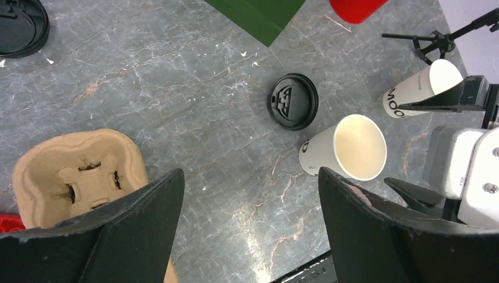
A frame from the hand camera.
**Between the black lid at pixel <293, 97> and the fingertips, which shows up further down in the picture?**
The fingertips.

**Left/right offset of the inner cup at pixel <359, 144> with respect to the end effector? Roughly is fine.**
Right by 16 cm.

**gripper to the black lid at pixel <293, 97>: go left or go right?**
Right.

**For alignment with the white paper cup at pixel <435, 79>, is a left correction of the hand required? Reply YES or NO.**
NO.

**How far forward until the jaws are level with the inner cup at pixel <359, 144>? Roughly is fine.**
~16 cm.

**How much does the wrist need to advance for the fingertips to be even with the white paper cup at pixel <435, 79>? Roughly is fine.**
~26 cm.

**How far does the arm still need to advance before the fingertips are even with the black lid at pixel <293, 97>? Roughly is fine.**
~25 cm.

